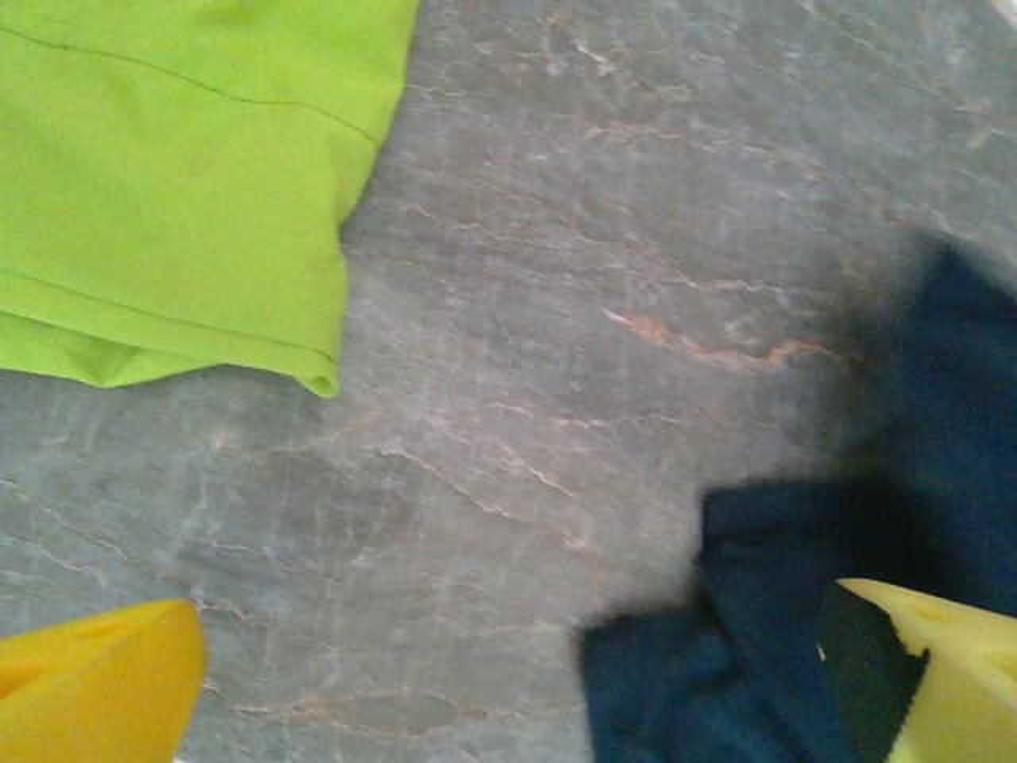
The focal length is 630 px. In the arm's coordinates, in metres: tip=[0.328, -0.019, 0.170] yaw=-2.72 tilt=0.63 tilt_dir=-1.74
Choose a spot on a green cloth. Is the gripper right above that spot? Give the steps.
Green cloth: at (188, 142)
Going straight down, the gripper lands at: (359, 497)
Offset right in the picture ~ -0.058 m
Offset up in the picture ~ 0.116 m
Picture right, in the arm's axes = (cos(yaw), sin(yaw)) = (cos(-2.72), sin(-2.72)) = (-0.912, -0.409)
Picture up, in the arm's axes = (-sin(yaw), cos(yaw)) = (0.409, -0.912)
Move = offset right * picture right + offset up * picture up = -0.058 * (-0.912, -0.409) + 0.116 * (0.409, -0.912) = (0.100, -0.082) m
Target = tip + move = (0.328, -0.019) + (0.100, -0.082) = (0.428, -0.101) m
Length of the move = sqrt(0.100**2 + (-0.082)**2) = 0.129 m
Lined up (within 0.02 m)? 0.129 >= 0.02, so no
